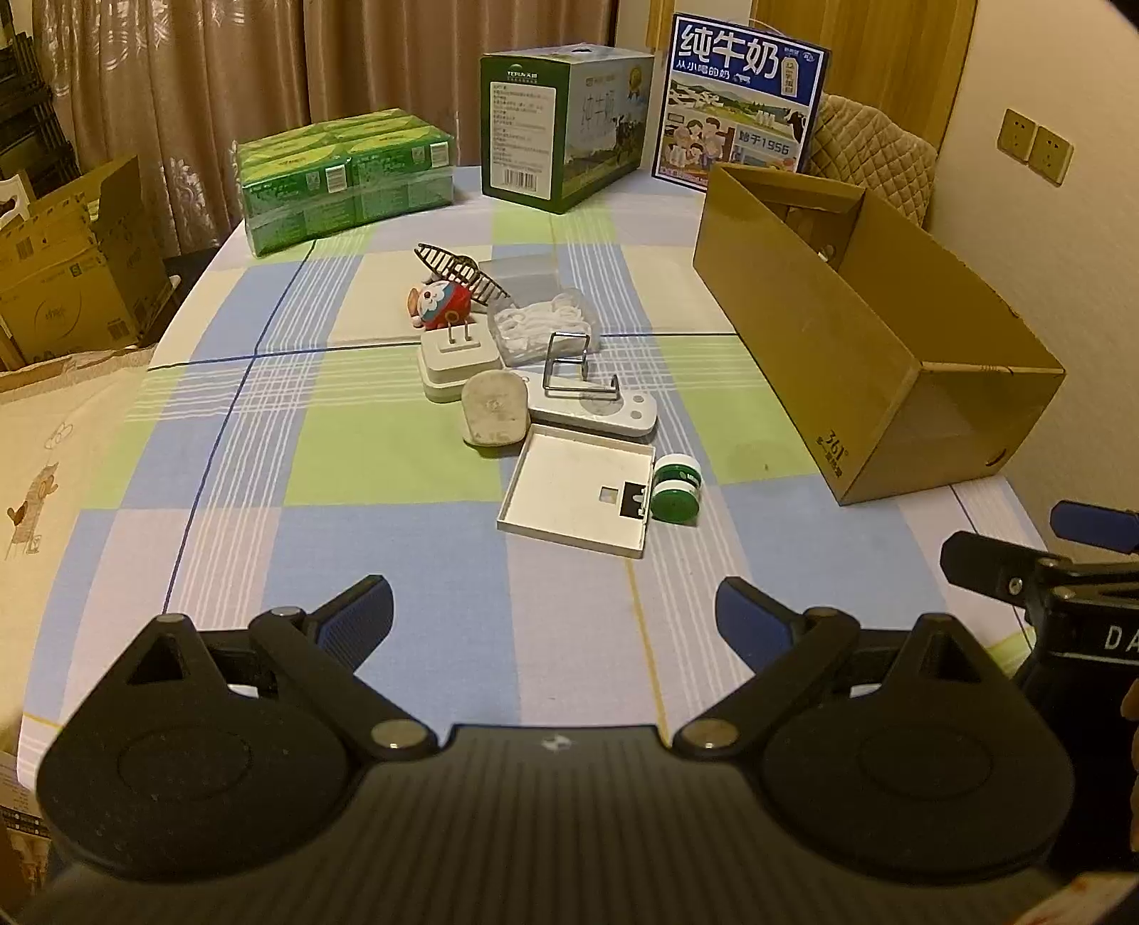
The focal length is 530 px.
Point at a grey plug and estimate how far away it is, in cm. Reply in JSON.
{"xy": [495, 410], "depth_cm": 34.2}
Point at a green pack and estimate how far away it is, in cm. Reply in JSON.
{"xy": [342, 178], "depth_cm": 51.4}
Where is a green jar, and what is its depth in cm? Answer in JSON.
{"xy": [677, 492], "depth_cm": 30.8}
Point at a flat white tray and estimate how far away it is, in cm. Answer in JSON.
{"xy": [577, 492], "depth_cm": 33.6}
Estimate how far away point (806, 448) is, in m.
0.376
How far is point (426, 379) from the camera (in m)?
0.383
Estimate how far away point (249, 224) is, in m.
0.487
